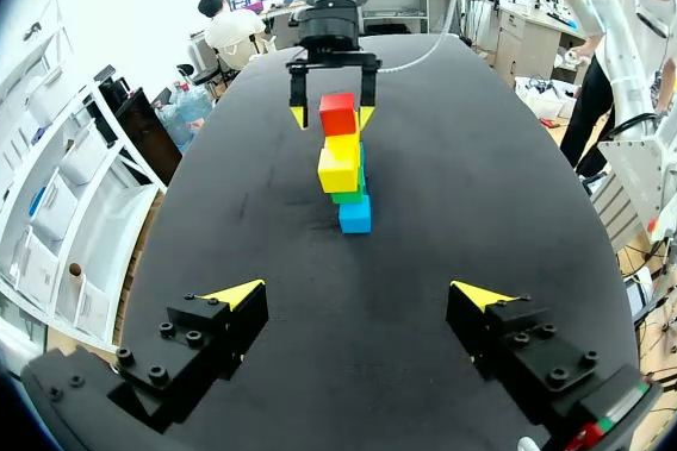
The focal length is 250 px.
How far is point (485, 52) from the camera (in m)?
2.121
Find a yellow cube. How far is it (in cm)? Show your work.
Position in the image: (337, 173)
Endpoints: (318, 169), (358, 172)
Span in the image = √((358 − 318)² + (172 − 169)²) = 40 px
Real span ≈ 3.4 cm
Distance = focal length × real span ÷ span in the image = 250 × 3.4 ÷ 40 = 21.2 cm
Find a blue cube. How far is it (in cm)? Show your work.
Position in the image: (353, 214)
Endpoints: (338, 216), (369, 213)
Span in the image = √((369 − 338)² + (216 − 213)²) = 31 px
Real span ≈ 3.1 cm
Distance = focal length × real span ÷ span in the image = 250 × 3.1 ÷ 31 = 25.0 cm
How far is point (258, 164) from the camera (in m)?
0.359
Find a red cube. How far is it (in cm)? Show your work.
Position in the image: (337, 107)
Endpoints: (321, 116), (354, 112)
Span in the image = √((354 − 321)² + (116 − 112)²) = 33 px
Real span ≈ 3.0 cm
Distance = focal length × real span ÷ span in the image = 250 × 3.0 ÷ 33 = 22.7 cm
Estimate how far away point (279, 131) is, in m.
0.407
